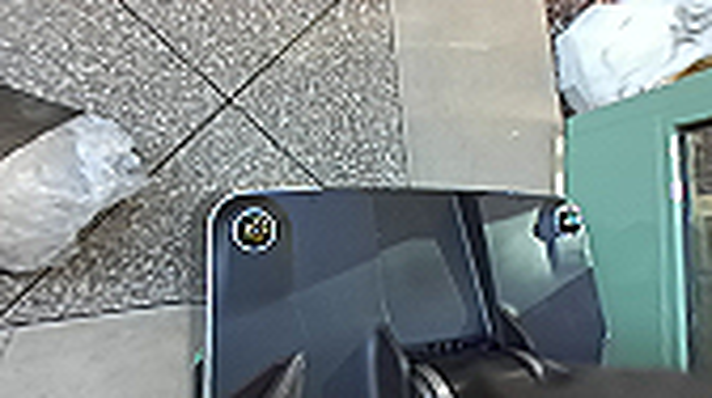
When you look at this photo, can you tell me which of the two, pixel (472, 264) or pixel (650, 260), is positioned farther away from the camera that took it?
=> Pixel (650, 260)
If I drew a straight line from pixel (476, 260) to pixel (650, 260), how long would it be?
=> 541 millimetres
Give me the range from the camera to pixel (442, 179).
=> 961 millimetres
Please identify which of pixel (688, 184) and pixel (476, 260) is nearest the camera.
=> Pixel (476, 260)
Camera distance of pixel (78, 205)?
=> 521 millimetres
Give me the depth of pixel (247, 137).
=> 799 millimetres
